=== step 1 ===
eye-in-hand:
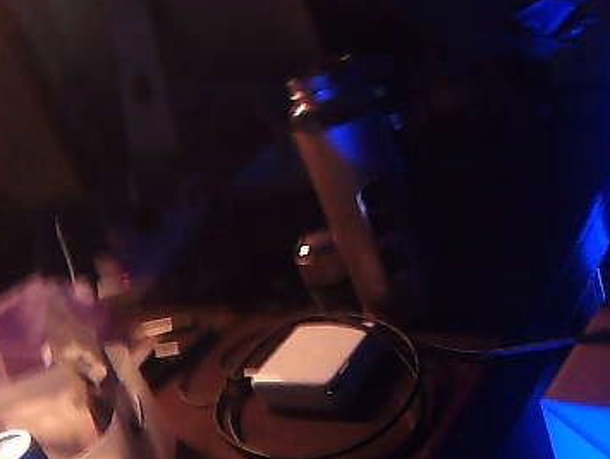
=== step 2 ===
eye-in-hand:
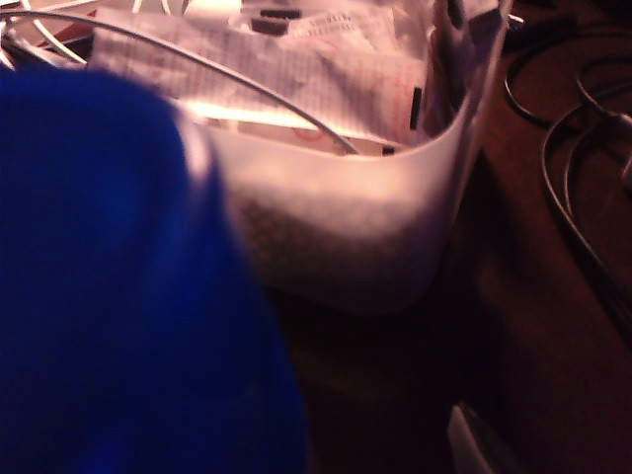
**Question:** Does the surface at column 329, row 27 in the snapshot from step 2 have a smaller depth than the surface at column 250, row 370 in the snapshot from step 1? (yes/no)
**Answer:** yes

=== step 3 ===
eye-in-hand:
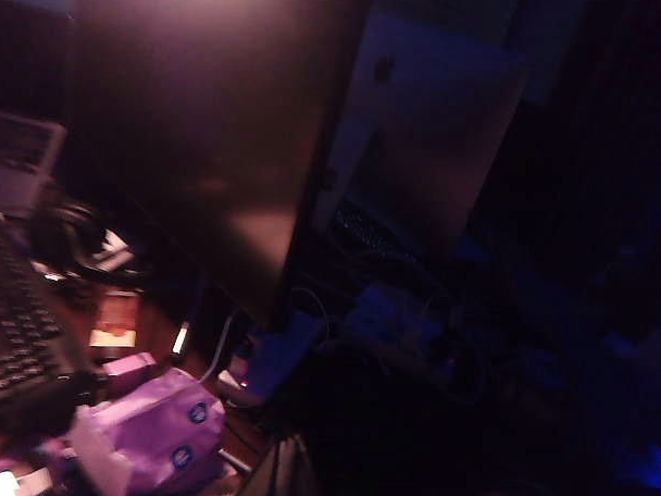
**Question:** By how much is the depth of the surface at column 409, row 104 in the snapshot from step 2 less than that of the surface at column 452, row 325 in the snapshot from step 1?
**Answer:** 16.6 in

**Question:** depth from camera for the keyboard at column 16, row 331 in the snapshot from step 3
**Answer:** 25.7 in

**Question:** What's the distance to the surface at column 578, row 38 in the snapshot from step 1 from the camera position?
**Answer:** 29.9 in

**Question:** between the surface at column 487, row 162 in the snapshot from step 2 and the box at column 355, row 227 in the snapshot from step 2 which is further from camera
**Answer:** the surface at column 487, row 162 in the snapshot from step 2

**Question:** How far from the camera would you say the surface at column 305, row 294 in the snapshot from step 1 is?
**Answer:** 30.2 in

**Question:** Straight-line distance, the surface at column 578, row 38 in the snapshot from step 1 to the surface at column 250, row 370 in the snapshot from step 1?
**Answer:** 17.9 in

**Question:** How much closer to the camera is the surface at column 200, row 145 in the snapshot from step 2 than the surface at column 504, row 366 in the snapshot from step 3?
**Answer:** 26.0 in

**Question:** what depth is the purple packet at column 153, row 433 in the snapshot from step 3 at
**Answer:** 20.4 in

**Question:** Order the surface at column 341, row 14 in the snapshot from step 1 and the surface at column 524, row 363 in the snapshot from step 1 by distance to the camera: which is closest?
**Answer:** the surface at column 524, row 363 in the snapshot from step 1

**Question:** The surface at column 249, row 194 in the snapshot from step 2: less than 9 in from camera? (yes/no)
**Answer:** yes

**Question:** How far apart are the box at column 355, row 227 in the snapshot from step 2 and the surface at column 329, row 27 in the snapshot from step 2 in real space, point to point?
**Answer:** 4.4 in

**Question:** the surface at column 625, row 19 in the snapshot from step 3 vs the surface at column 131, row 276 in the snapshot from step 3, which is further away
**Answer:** the surface at column 625, row 19 in the snapshot from step 3

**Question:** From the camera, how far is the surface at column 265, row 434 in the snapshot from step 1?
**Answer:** 22.5 in

